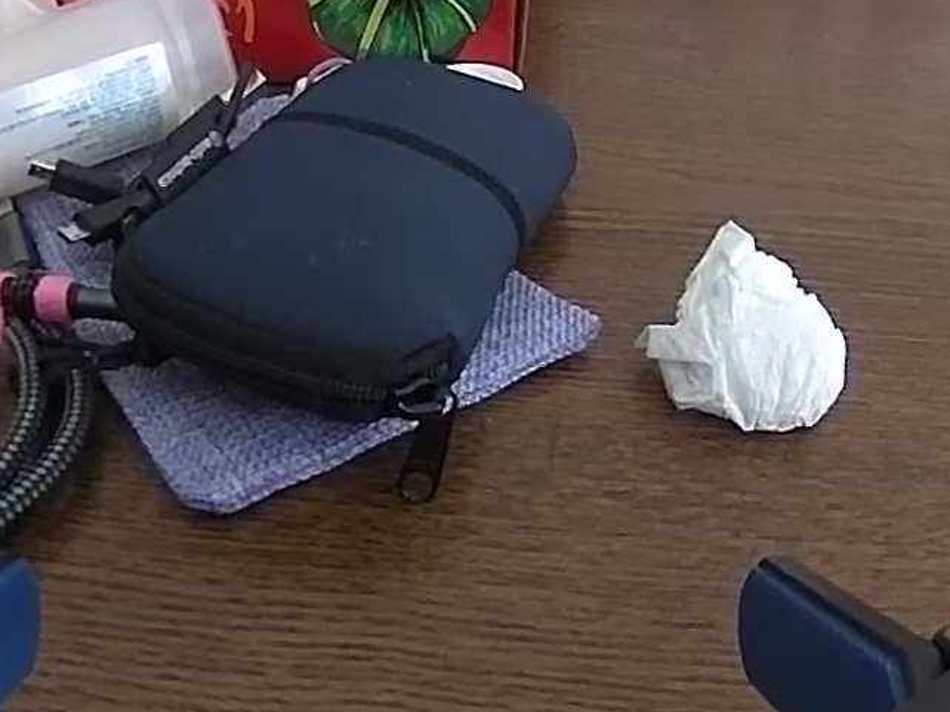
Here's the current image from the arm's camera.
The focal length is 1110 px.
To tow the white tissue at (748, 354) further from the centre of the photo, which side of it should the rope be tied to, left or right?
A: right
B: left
A
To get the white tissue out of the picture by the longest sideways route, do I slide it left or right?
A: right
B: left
B
